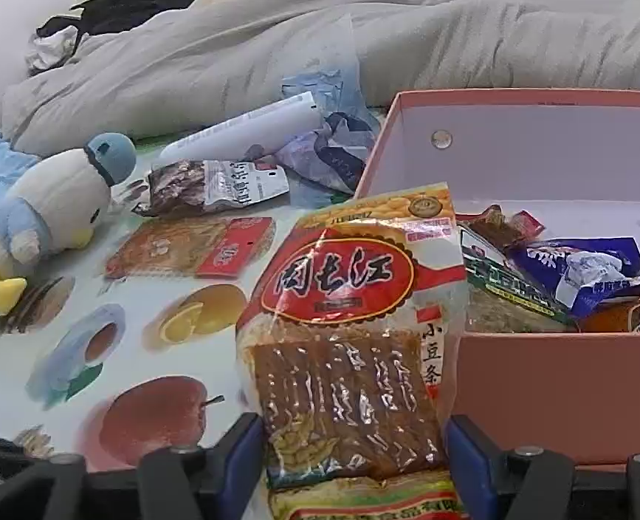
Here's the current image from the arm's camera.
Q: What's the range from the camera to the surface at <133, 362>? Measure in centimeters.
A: 42.2 cm
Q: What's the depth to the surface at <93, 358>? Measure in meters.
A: 0.434 m
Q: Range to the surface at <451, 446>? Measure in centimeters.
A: 12.2 cm
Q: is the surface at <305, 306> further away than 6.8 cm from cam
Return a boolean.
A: true
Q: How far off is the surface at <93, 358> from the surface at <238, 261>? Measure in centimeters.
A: 16.0 cm
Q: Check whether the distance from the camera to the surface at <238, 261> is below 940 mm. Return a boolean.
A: true
